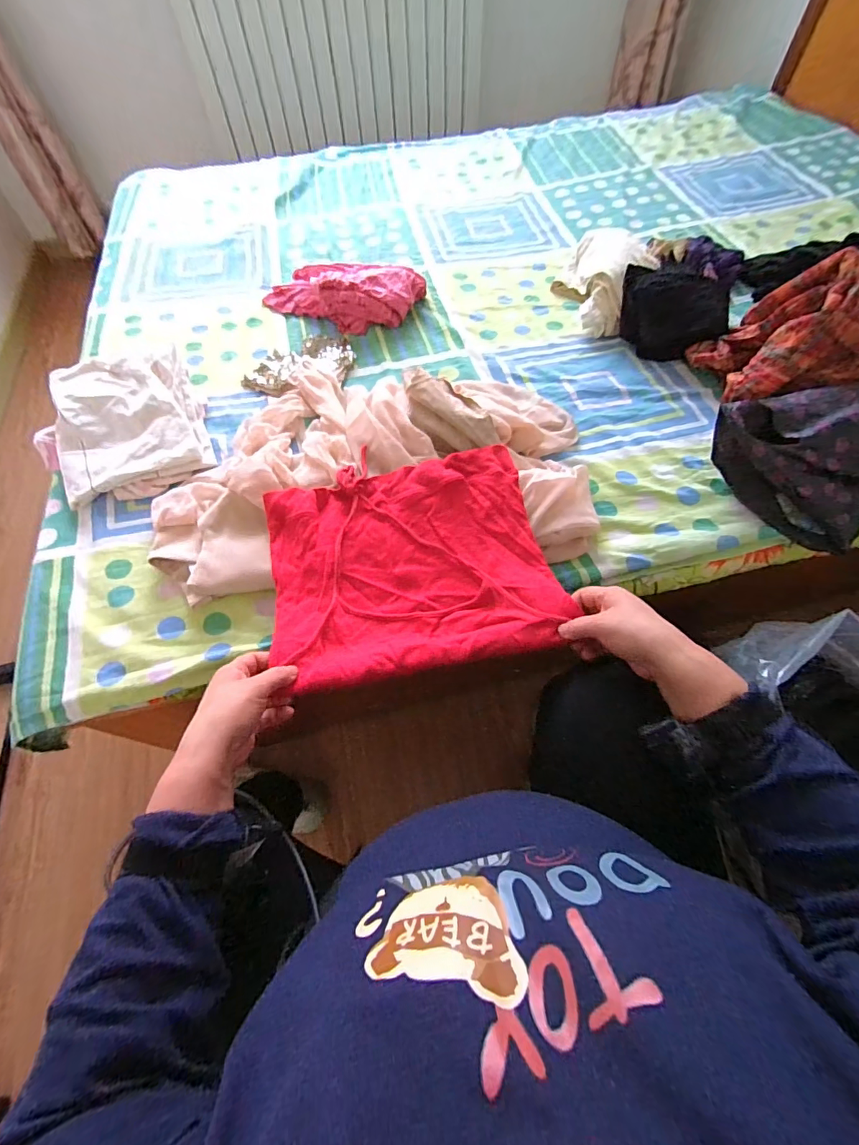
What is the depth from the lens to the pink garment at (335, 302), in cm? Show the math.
Edge pixels: (264, 298), (424, 298)
Actual size across the line of sight ≈ 32.2 cm
Apparent size = 424 − 264 = 160 px
Focal length ≈ 450 px
Depth = focal length × actual size ÷ apparent size = 450 × 32.2 ÷ 160 = 90.6 cm
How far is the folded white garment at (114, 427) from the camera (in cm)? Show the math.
Edge pixels: (35, 445), (204, 409)
Actual size across the line of sight ≈ 27.5 cm
Apparent size = √((204 − 35)² + (445 − 409)²) = 173 px
Depth = focal length × actual size ÷ apparent size = 450 × 27.5 ÷ 173 = 71.5 cm
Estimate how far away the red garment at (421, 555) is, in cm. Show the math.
Edge pixels: (269, 660), (574, 602)
Actual size across the line of sight ≈ 39.5 cm
Apparent size = √((574 − 269)² + (660 − 602)²) = 310 px
Depth = focal length × actual size ÷ apparent size = 450 × 39.5 ÷ 310 = 57.3 cm
